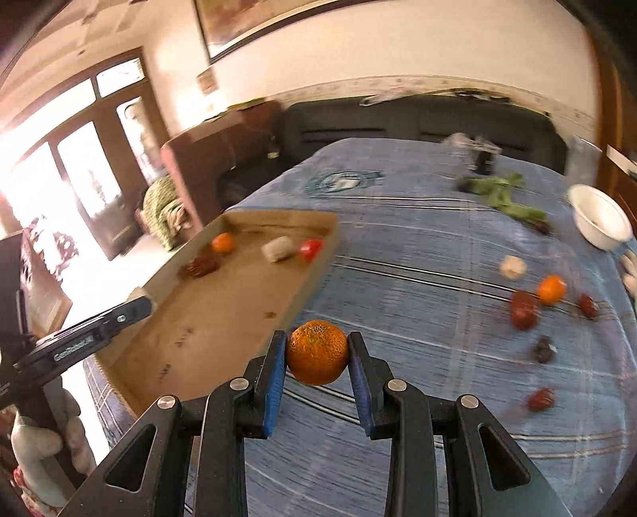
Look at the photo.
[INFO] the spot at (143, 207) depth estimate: 6.3 ft
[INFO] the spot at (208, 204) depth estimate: 4.8 ft
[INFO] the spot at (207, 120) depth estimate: 4.2 ft
